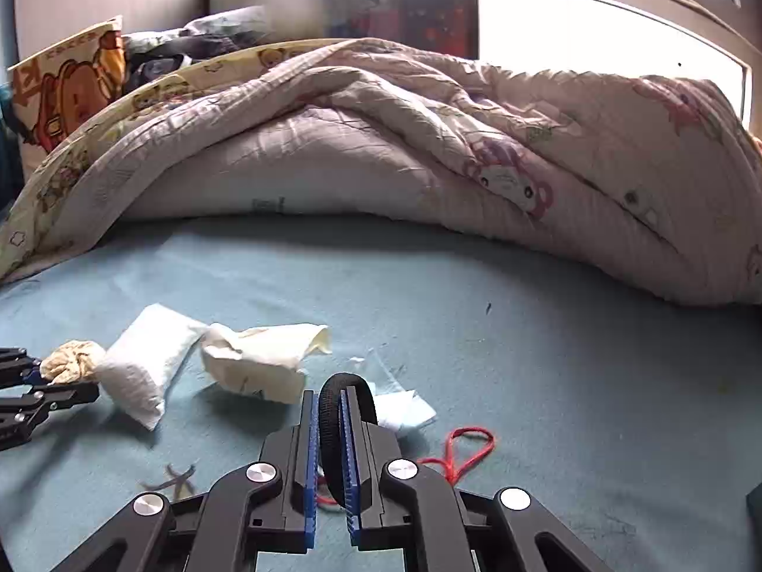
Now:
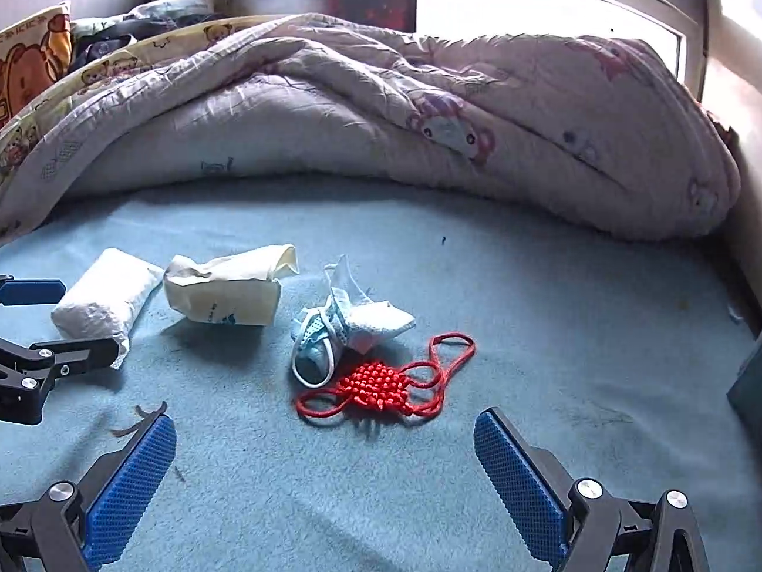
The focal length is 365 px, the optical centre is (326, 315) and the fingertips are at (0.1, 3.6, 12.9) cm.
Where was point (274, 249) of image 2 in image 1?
[308, 328]
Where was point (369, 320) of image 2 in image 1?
[389, 416]
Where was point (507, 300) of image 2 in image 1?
[540, 387]
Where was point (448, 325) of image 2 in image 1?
[472, 416]
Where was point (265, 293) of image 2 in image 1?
[293, 378]
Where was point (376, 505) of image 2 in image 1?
out of view
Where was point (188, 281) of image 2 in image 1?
[221, 354]
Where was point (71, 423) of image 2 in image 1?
[108, 470]
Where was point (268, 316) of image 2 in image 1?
[294, 397]
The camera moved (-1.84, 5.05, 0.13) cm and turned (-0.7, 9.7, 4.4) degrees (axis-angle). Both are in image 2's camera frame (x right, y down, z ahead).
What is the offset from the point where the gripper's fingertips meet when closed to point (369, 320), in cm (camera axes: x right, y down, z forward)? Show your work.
In image 1: (389, 416)
Lens distortion: small
With the camera's turn undone = (389, 416) rotated by (0.7, -9.7, -4.4) degrees = (334, 407)
Disparity in y = 407 - 320 = 87 px
Pixels from centre = 407 - 315 = 92 px
Depth = (focal length * move down - pixels from centre * move ahead) / disparity = (365 * 5.05 - 92 * 0.13) / 87 = (1843.25 - 11.96) / 87 = 1831.29 / 87 = 21.0 cm
Right of the camera = (x - centre x) * depth / focal length = (369 - 326) * 21.0 / 365 = 2.5 cm
Down from the camera = (y - centre y) * depth / focal length = (320 - 315) * 21.0 / 365 = 0.3 cm
From the fingertips = (right, down, depth) - fingertips = (2.5, 0.3, 21.0) - (0.1, 3.6, 12.9) = (2.4, -3.3, 8.1) cm
Would the fingertips close on that exact spot? no
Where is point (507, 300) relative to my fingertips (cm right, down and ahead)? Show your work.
In image 1: (540, 387)
Lens distortion: too large to triangulate
Depth ≈ 25.3 cm
Right of the camera ≈ 13.8 cm
Down from the camera ≈ -1.1 cm
From the fingertips = (right, down, depth) - fingertips = (13.8, -1.1, 25.3) - (0.1, 3.6, 12.9) = (13.7, -4.7, 12.4) cm
Would the fingertips close on that exact spot? no
